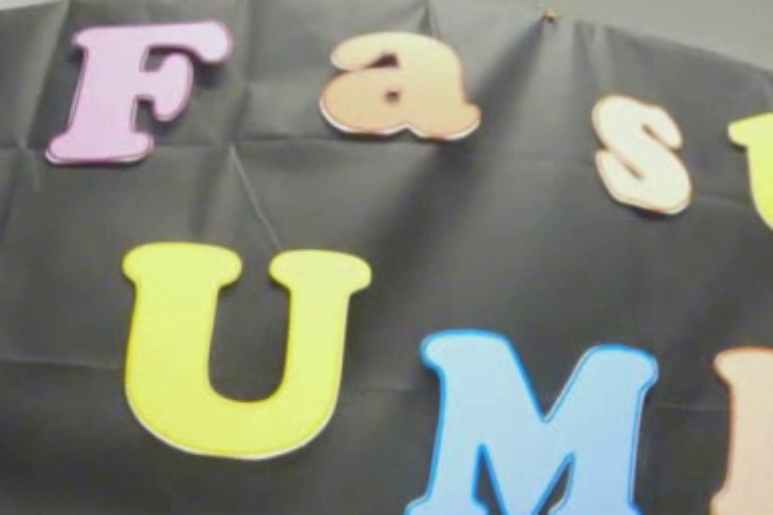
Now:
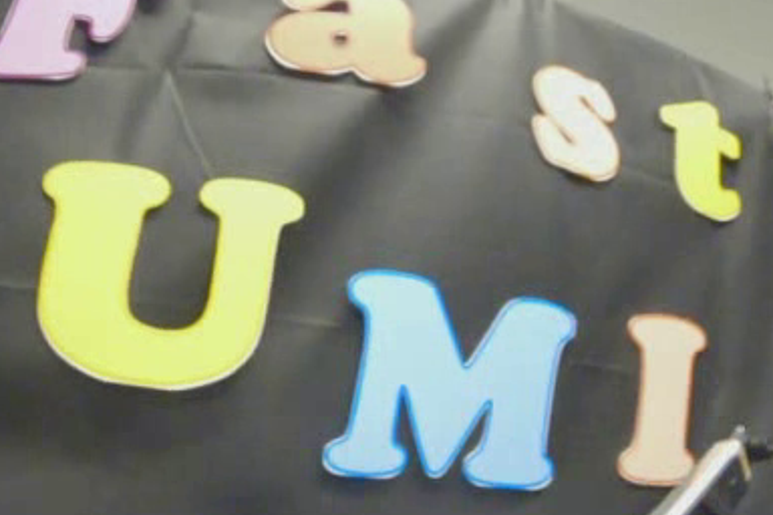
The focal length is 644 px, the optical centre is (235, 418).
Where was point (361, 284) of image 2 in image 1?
[434, 345]
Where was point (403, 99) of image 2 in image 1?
[462, 150]
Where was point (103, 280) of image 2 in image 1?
[185, 358]
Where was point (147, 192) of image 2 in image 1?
[220, 269]
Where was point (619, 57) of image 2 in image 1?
[678, 77]
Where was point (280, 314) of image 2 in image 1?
[356, 380]
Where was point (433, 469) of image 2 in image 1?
out of view
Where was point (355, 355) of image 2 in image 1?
[433, 416]
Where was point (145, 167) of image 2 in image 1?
[217, 245]
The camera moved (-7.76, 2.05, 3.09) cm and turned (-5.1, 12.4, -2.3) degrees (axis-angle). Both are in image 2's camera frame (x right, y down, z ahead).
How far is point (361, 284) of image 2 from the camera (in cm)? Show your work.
Match in image 1: (434, 345)
Lens distortion: too large to triangulate
Estimated depth: about 83.0 cm
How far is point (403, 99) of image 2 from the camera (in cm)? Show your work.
Match in image 1: (462, 150)
Lens distortion: too large to triangulate
Estimated depth: about 83.8 cm
